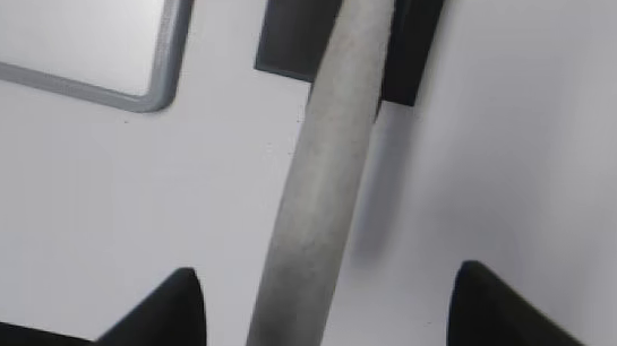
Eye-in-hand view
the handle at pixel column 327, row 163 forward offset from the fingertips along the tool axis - 1.7 cm
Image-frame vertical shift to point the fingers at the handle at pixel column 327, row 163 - up
